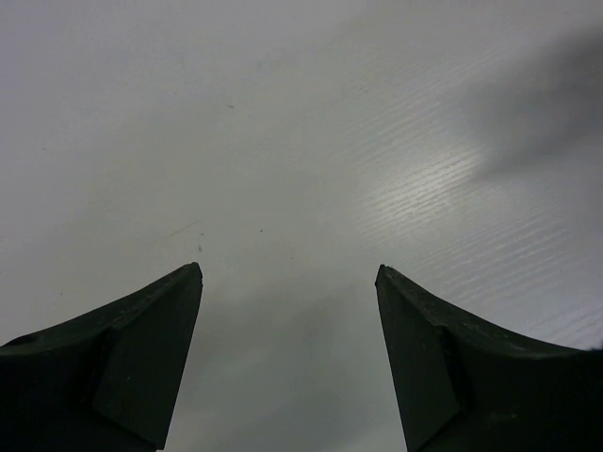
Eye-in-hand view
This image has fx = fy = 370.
depth of the point at <435, 21>: 228 mm.
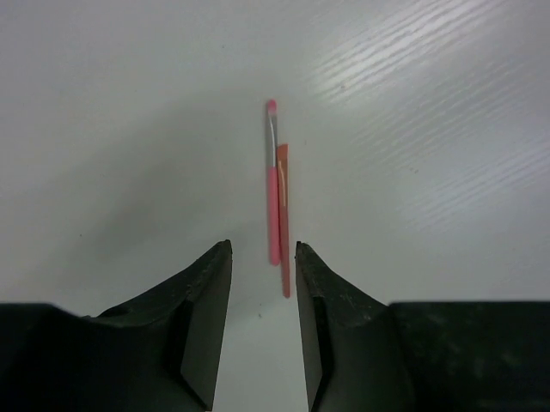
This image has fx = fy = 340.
depth of the point at <443, 59>: 190 mm.
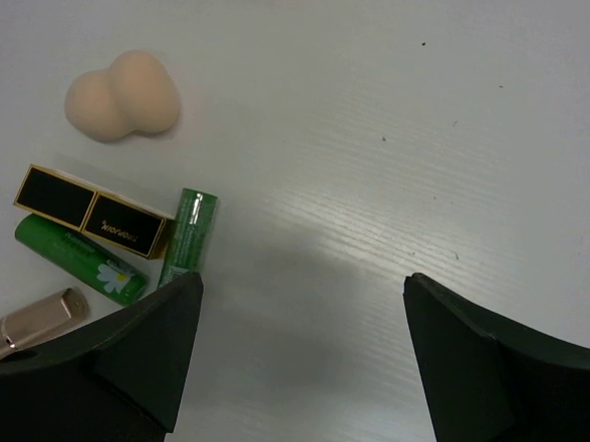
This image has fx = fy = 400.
depth of the point at <97, 116>: 194 mm.
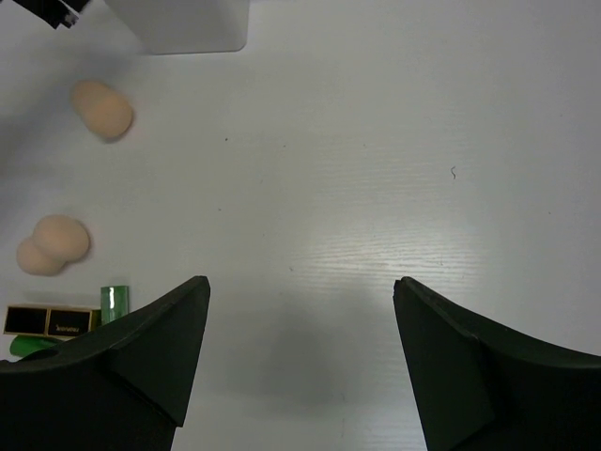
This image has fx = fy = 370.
depth of the point at <475, 79>: 294 mm.
